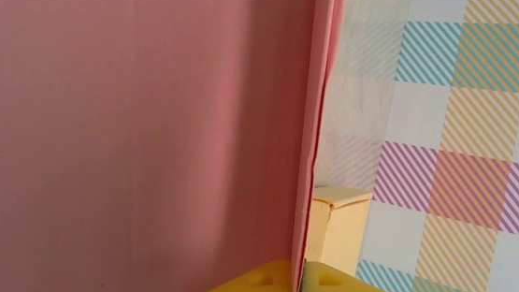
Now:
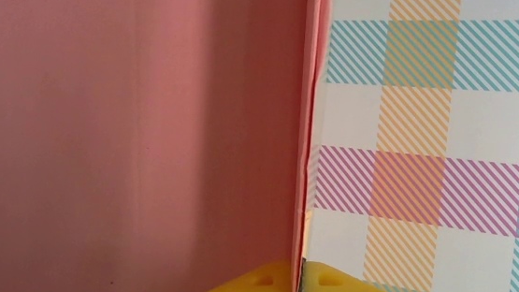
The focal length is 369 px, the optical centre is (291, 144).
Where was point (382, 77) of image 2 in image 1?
[452, 78]
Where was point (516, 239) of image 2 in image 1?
out of view
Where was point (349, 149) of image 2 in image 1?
[411, 146]
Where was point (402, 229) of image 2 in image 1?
[460, 230]
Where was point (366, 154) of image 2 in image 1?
[428, 153]
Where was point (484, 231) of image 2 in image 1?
out of view
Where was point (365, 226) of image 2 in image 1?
[421, 224]
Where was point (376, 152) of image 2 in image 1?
[439, 151]
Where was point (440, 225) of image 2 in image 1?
[501, 229]
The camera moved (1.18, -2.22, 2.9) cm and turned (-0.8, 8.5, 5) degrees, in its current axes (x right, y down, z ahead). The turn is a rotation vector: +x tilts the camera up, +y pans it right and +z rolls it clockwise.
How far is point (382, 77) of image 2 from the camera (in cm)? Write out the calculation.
Same point in image 1: (452, 78)
Lens distortion: small
Without the rotation = (452, 78) rotated by (0.8, -8.5, -5) degrees = (385, 65)
Parallax in y = 65 − 77 = -12 px
Pixels from centre = 65 − 144 = -79 px
Depth = (focal length × move down − pixels from centre × move ahead) ÷ parallax = (369 × (-2.22) − (-79) × 2.9) ÷ (-12) = (-819.18 − (-229.1)) ÷ (-12) = -590.08 ÷ (-12) = 49.2 cm
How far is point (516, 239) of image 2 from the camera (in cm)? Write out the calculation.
Same point in image 1: out of view, so can't triangulate
Depth ≈ 44.1 cm
